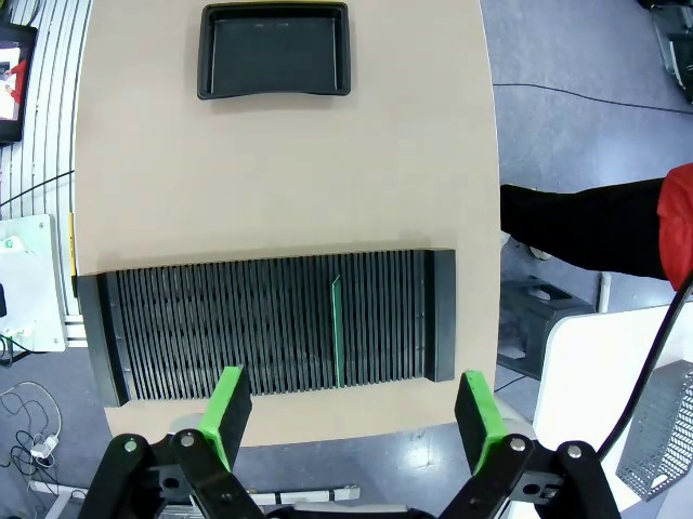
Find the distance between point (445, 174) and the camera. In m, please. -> 0.512
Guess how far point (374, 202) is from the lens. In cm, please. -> 50.0
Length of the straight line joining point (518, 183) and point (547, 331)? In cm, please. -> 65.4
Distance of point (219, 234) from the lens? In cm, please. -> 47.3
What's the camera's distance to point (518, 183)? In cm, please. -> 146.2
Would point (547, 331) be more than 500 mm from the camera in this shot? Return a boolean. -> True
